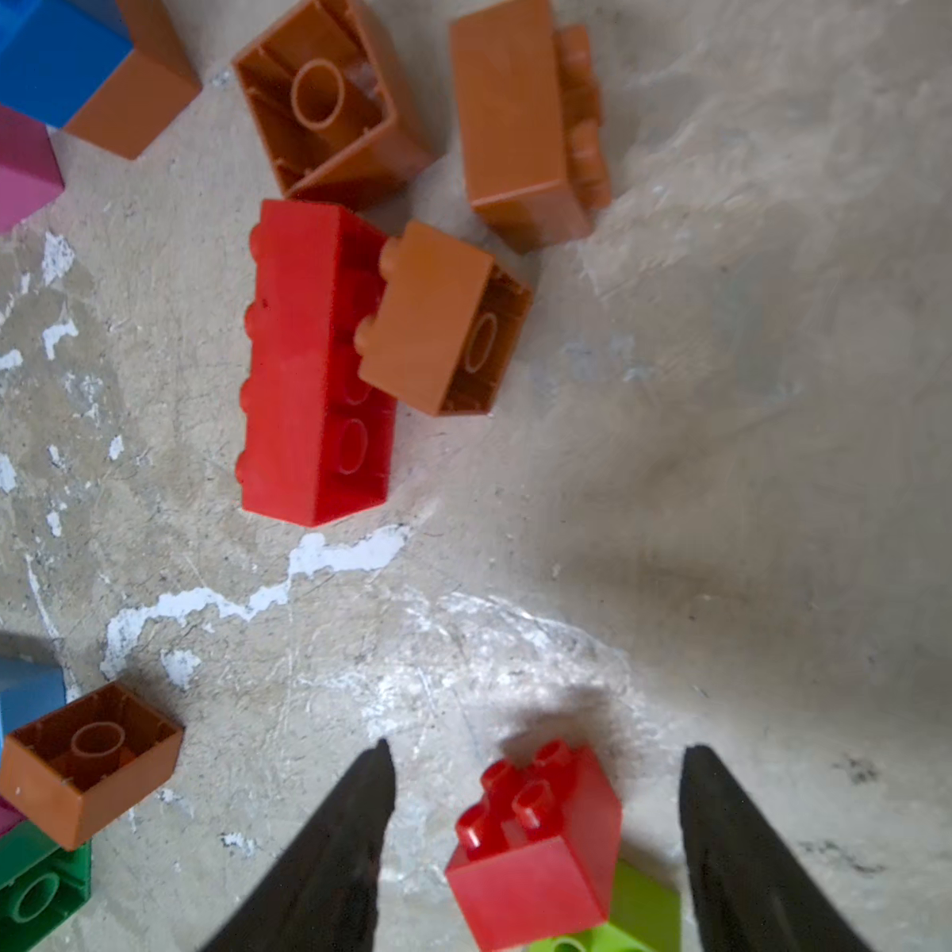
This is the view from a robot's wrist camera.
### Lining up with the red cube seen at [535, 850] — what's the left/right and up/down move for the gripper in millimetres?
right by 0; down by 29

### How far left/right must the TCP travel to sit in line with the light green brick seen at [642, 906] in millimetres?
right by 27

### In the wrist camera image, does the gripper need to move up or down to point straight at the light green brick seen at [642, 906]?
down

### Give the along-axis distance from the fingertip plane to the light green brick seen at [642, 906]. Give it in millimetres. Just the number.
11

